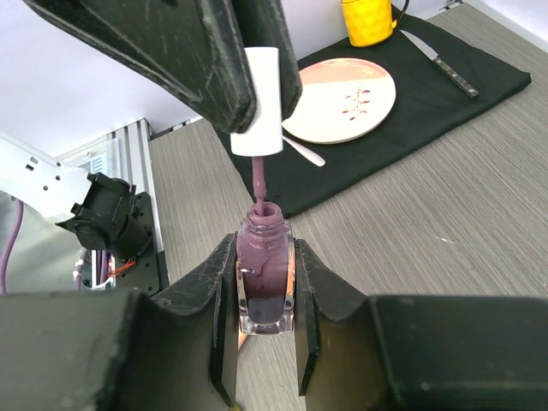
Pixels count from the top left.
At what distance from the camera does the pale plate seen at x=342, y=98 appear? 58.8 centimeters
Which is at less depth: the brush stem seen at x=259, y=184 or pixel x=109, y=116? The brush stem seen at x=259, y=184
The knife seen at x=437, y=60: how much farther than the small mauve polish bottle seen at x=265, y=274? 46.1 centimeters
